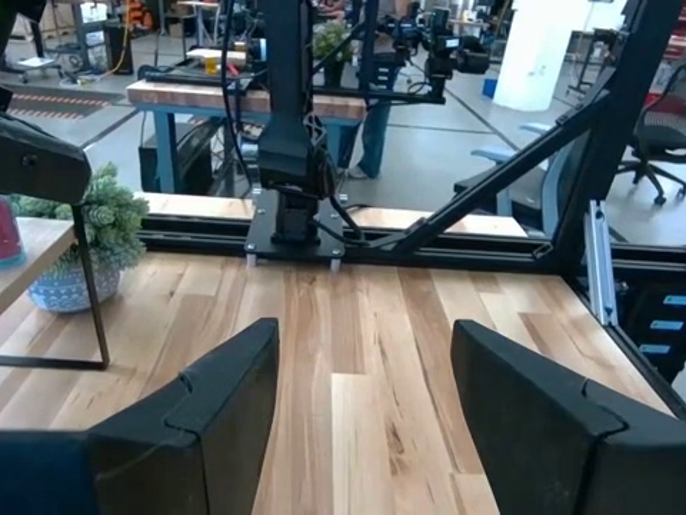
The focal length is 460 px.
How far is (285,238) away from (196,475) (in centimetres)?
55.1

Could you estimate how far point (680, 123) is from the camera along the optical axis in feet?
10.81

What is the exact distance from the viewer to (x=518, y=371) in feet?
0.26

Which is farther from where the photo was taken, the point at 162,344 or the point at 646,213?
the point at 646,213

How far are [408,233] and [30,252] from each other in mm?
427

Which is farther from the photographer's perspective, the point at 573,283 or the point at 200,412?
the point at 573,283

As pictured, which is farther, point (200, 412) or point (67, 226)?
point (67, 226)

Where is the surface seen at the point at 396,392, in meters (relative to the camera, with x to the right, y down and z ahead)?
(0.048, 0.123, 0.421)

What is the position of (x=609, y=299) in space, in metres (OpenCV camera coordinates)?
(0.316, 0.050, 0.553)

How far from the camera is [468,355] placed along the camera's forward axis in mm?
96

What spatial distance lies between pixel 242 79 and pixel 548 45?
3629 millimetres

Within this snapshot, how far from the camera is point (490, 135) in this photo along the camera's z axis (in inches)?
157.11

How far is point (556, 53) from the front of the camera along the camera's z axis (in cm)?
425.2

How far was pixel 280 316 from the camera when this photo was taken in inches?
19.80

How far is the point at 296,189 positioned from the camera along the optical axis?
22.34 inches

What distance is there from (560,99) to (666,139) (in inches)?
61.08

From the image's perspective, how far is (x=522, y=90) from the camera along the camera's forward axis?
4.38 m
